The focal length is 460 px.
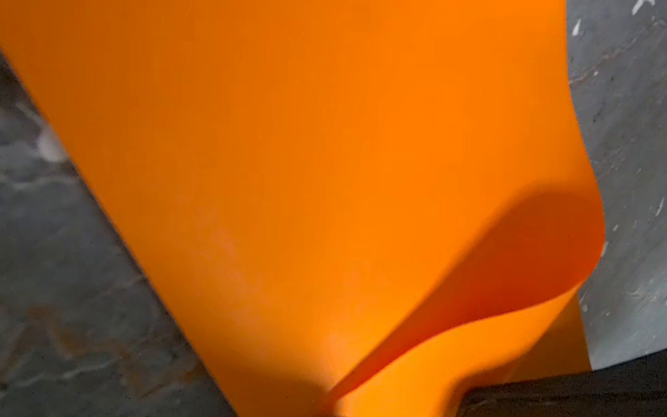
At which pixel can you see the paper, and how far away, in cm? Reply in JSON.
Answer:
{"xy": [274, 85], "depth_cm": 6.6}

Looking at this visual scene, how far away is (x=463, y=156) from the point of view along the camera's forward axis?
9.5cm

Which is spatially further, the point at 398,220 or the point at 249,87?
the point at 398,220

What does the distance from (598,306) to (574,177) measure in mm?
65

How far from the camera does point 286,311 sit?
8.1 cm

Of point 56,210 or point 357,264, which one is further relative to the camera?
point 357,264

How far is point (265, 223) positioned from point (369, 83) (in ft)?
0.090

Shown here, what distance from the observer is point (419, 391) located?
0.110 m

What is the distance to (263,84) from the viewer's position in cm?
6.5

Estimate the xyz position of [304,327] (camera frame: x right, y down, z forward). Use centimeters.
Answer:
(-0.5, 2.0, 8.5)

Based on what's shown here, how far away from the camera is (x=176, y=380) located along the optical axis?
7.5 cm

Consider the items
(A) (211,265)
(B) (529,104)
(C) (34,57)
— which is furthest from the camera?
(B) (529,104)

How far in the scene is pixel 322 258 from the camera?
0.082 metres

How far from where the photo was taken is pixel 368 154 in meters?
0.080

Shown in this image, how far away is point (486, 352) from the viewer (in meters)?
0.122

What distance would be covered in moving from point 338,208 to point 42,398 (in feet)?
0.165

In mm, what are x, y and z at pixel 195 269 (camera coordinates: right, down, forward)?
(-21, 8, 69)

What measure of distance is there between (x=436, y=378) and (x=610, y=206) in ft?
0.261
